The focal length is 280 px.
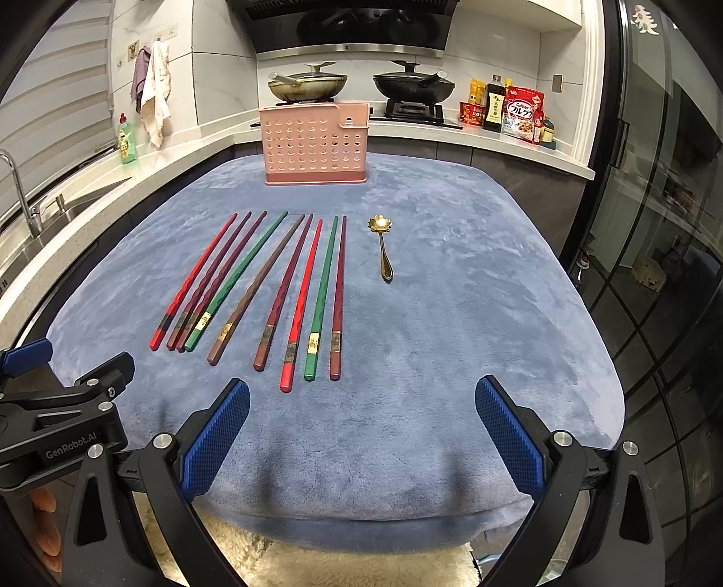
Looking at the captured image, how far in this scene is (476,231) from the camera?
0.35 m

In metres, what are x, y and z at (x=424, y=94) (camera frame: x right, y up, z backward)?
(0.221, 0.760, -0.793)

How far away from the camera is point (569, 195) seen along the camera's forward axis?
802 millimetres

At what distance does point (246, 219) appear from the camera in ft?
1.15

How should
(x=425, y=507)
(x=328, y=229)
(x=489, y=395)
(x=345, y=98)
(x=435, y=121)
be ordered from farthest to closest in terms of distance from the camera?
(x=345, y=98), (x=435, y=121), (x=328, y=229), (x=425, y=507), (x=489, y=395)

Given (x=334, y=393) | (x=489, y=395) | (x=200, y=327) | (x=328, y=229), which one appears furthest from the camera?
(x=328, y=229)

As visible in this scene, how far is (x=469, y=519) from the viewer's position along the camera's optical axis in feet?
0.39

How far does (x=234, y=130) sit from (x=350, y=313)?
0.96 meters

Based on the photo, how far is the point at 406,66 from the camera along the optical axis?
0.76 m

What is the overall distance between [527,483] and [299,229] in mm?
338

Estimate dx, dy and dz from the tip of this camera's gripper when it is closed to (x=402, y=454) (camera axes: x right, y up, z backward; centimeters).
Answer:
(2.3, -5.5, -2.2)

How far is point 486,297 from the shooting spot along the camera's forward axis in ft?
0.84

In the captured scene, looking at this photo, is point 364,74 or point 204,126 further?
point 364,74

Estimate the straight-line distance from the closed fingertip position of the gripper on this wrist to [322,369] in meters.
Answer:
0.07

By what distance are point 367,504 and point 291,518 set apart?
1.74 inches

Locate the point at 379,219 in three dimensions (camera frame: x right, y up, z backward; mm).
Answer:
(20, 103, -334)

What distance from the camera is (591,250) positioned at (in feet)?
3.17

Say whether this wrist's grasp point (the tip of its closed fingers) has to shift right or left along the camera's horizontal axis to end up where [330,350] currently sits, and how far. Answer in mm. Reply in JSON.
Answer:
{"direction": "left", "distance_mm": 25}

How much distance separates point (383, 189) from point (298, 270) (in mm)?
248

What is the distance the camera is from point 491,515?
0.12 metres

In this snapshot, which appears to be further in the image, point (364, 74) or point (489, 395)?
point (364, 74)

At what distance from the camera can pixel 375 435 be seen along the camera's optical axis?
0.16 meters

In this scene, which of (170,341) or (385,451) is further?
(170,341)

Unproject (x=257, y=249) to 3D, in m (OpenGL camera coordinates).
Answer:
(-0.118, 0.060, -0.295)

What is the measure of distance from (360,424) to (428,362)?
0.228 ft

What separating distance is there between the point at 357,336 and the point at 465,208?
30.6 cm

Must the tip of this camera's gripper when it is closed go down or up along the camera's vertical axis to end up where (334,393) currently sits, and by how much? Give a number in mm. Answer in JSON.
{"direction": "down", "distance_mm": 24}
